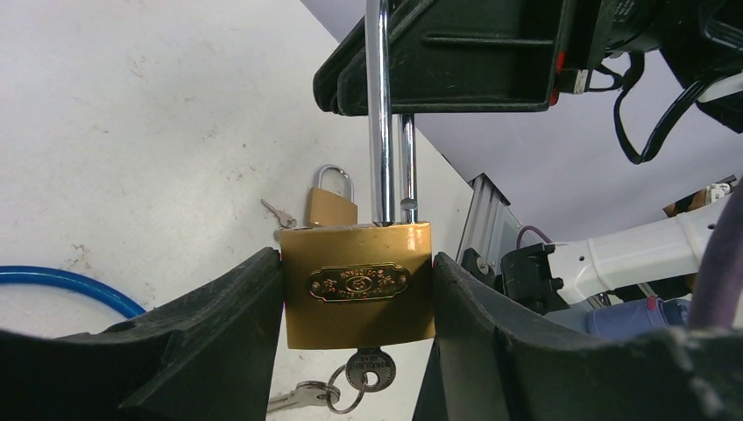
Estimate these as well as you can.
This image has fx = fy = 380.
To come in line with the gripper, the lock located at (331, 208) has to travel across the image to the right.
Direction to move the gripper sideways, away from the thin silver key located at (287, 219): right.
